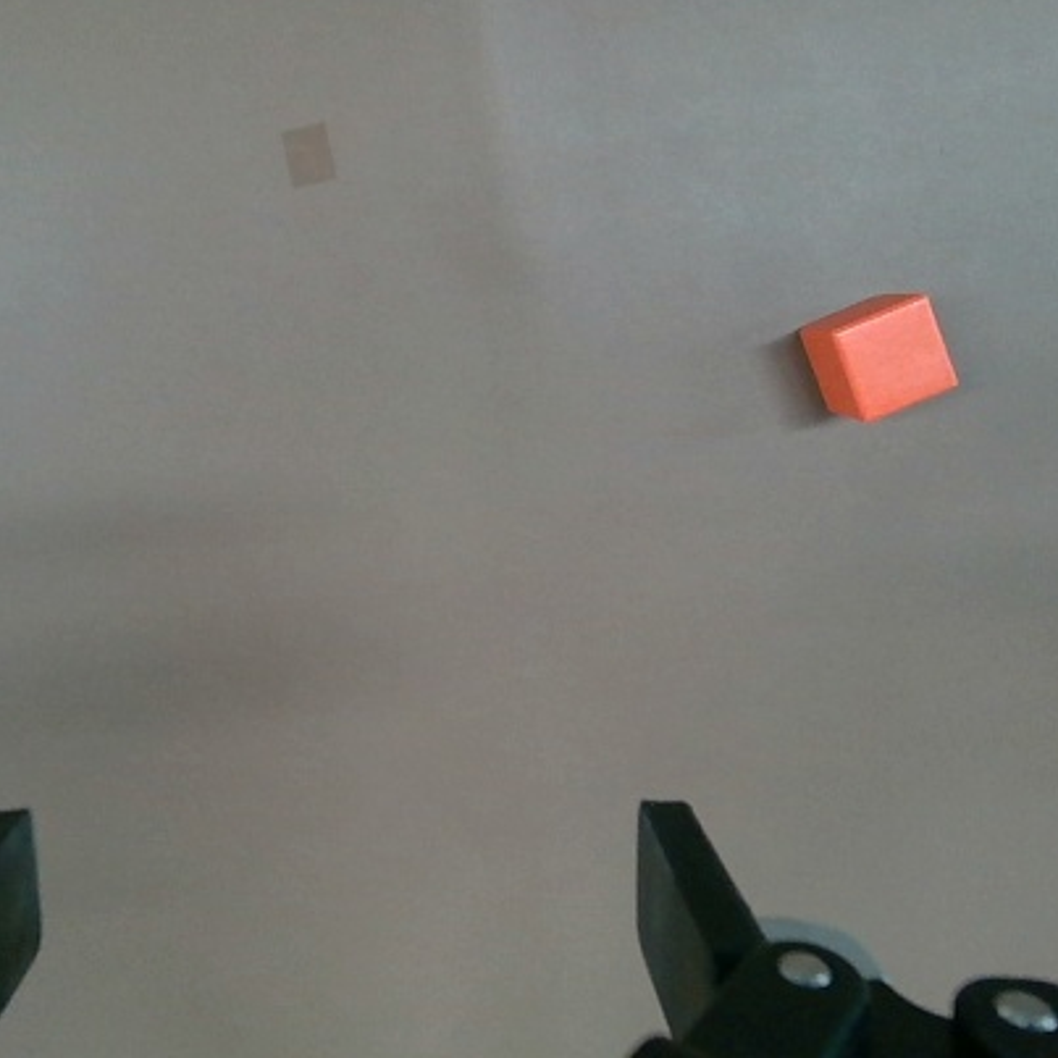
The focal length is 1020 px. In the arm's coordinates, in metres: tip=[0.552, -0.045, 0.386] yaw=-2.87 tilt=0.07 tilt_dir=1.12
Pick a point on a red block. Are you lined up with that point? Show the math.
Red block: at (880, 360)
Spot straight below the gripper: (420, 455)
Error right in the image ≈ 0.228 m
Error up in the image ≈ 0.051 m
Image right, in the arm's axes = (cos(yaw), sin(yaw)) = (cos(-2.87), sin(-2.87)) = (-0.963, -0.268)
Image up, in the arm's axes = (-sin(yaw), cos(yaw)) = (0.268, -0.963)
Move = error right × image right + error up × image up = 0.228 × (-0.963, -0.268) + 0.051 × (0.268, -0.963) = (-0.206, -0.110) m
Target = tip + move = (0.552, -0.045) + (-0.206, -0.110) = (0.346, -0.155) m
Distance to move = √((-0.206)² + (-0.110)²) = 0.234 m
Lined up (within 0.02 m)? 0.234 ≥ 0.02, so no
